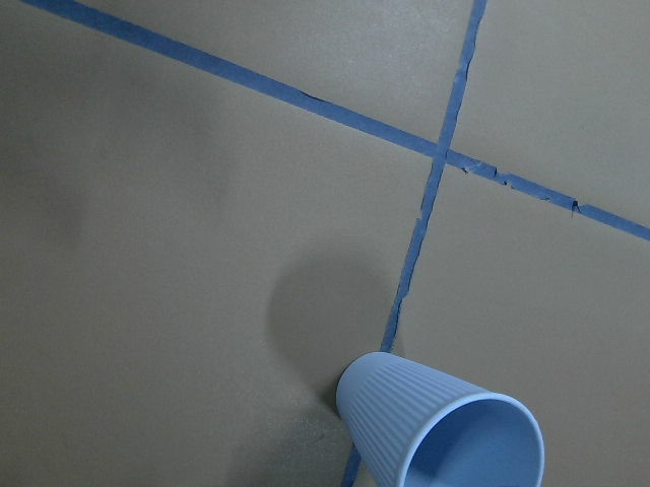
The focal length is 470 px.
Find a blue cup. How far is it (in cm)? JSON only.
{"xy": [428, 428], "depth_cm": 20.8}
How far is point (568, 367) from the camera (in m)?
0.38
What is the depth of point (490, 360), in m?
0.35
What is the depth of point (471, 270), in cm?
33.6
